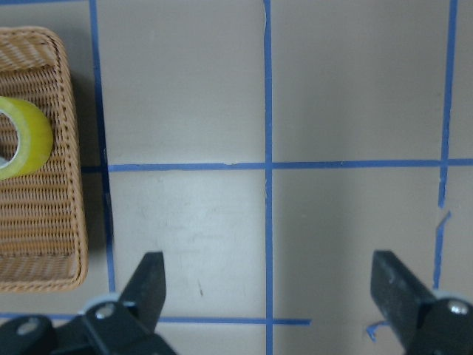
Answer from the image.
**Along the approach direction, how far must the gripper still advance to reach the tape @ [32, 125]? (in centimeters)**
29.9

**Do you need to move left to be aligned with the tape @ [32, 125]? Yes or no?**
yes

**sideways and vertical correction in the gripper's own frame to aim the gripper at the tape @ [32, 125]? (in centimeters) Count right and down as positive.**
-29.3, -4.3

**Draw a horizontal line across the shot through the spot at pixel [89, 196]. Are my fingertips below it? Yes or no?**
yes

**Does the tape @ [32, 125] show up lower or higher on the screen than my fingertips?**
higher

